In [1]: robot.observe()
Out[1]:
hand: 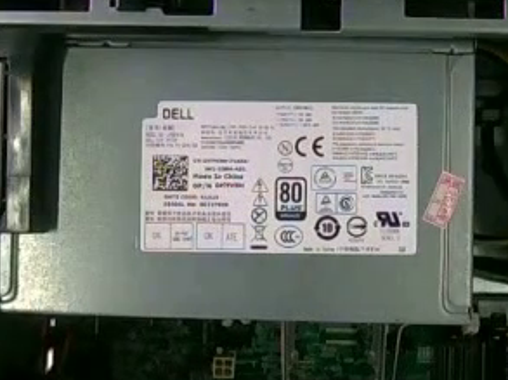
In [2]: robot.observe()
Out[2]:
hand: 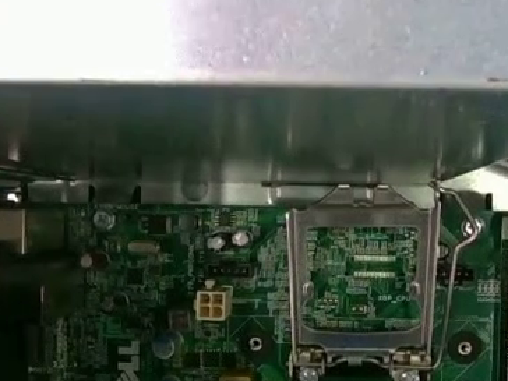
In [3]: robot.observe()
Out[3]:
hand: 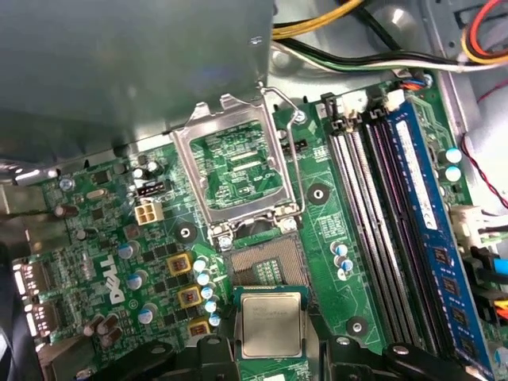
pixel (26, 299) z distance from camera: 6.5 in.
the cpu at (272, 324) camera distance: 6.0 in.
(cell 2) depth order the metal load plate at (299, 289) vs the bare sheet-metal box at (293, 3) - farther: The metal load plate.
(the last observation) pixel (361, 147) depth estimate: 6.5 in.
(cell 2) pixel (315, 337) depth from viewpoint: 7.4 in.
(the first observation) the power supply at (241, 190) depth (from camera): 7.6 in.
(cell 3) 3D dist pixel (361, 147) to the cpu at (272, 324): 4.0 in.
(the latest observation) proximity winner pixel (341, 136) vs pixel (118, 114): Pixel (118, 114).
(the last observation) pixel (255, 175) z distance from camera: 6.7 in.
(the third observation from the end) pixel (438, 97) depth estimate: 7.6 in.
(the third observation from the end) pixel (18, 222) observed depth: 7.2 in.
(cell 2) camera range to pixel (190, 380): 7.8 in.
